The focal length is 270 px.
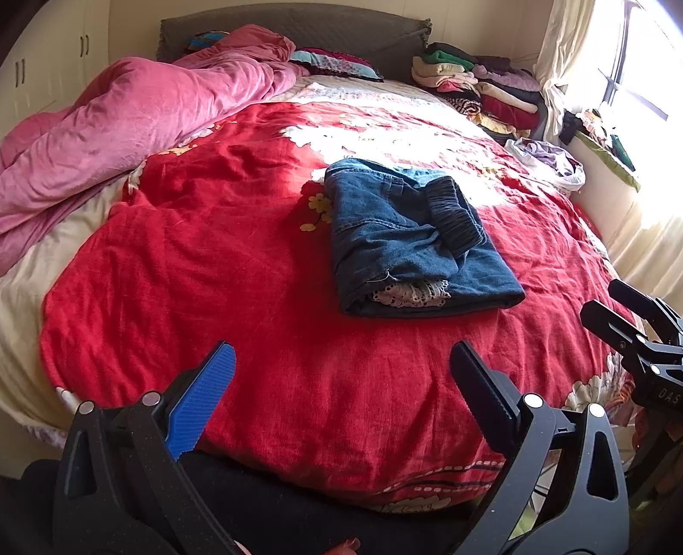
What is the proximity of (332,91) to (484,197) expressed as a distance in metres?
0.81

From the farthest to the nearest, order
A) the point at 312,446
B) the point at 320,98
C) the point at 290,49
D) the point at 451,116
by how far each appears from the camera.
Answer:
the point at 290,49 > the point at 451,116 > the point at 320,98 > the point at 312,446

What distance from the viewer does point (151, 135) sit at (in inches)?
12.58

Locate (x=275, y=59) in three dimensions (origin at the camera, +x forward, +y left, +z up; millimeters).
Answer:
(1031, 353, 1163)

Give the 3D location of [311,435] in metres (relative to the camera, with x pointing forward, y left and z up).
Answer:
(0.154, 0.020, -0.106)

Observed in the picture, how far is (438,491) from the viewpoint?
0.514ft

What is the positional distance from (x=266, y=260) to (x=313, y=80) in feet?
4.51

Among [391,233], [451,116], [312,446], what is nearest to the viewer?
[312,446]

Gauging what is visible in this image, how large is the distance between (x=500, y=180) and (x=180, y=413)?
571mm

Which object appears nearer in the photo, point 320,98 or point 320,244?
point 320,244

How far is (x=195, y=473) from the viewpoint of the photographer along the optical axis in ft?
0.39

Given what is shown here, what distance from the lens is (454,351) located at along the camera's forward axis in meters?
0.10

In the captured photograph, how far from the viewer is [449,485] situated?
0.16 meters

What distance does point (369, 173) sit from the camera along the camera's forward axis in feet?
0.89

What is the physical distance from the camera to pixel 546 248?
31.2 centimetres

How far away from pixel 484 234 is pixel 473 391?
9.33 inches

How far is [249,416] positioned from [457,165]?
0.51 m

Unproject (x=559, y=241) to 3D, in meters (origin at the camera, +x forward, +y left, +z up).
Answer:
(0.324, -0.359, 0.056)

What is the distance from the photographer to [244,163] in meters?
0.32

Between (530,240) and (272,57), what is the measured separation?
1.46m

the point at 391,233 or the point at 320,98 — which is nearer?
the point at 391,233

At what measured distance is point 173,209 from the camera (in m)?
0.27
